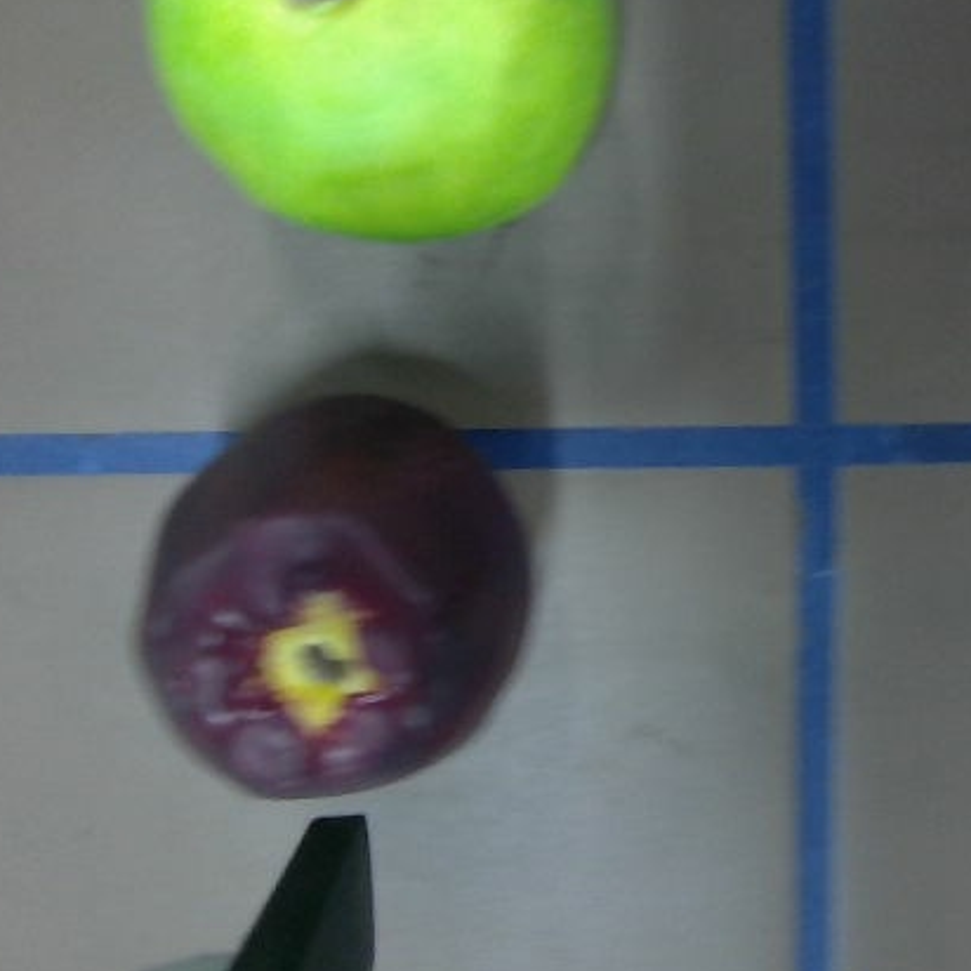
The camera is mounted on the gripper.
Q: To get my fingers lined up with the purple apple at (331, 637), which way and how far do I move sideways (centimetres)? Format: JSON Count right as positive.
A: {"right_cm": -6.0}
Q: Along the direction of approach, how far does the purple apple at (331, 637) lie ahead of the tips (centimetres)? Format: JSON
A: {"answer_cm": 2.4}
